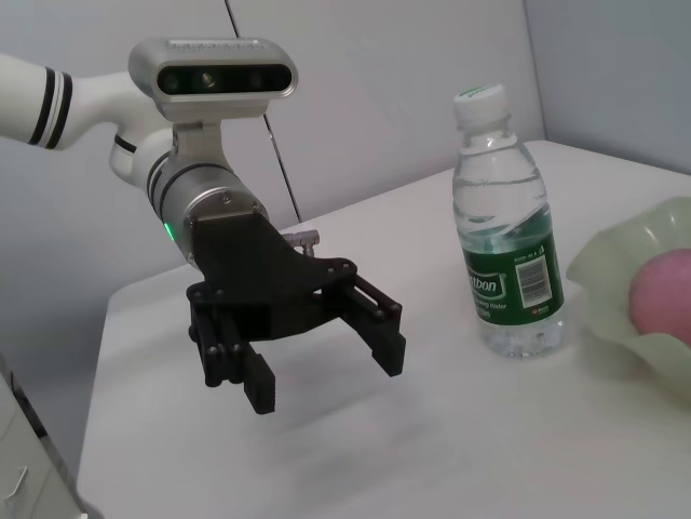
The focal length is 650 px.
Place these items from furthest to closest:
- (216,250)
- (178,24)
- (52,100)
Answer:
(178,24) > (52,100) > (216,250)

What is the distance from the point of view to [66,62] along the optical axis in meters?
0.736

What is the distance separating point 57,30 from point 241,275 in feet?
1.769

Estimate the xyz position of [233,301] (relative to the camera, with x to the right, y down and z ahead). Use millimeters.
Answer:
(-58, 20, 321)

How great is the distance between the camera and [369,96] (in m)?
0.850

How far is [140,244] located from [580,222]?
0.520m

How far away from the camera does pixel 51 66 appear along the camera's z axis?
73.4 centimetres

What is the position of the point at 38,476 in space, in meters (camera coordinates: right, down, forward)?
(-0.583, 0.399, 1.224)

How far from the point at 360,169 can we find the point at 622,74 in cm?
33.7

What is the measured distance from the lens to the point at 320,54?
0.814 metres

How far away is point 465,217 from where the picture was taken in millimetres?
420

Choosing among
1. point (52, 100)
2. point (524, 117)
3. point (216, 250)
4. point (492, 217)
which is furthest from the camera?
point (524, 117)

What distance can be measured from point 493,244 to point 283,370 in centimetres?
20.8

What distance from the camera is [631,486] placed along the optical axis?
1.079 ft

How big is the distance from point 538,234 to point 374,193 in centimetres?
50.0

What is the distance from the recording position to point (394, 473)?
1.261 feet

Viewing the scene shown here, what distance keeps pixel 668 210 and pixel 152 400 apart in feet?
1.388

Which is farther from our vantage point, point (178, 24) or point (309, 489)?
point (178, 24)

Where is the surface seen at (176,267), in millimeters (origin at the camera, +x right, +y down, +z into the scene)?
(-226, 9, 842)

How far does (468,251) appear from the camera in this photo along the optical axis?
43.2 cm

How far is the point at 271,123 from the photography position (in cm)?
82.8

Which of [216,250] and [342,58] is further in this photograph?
[342,58]

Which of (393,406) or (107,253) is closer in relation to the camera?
(393,406)
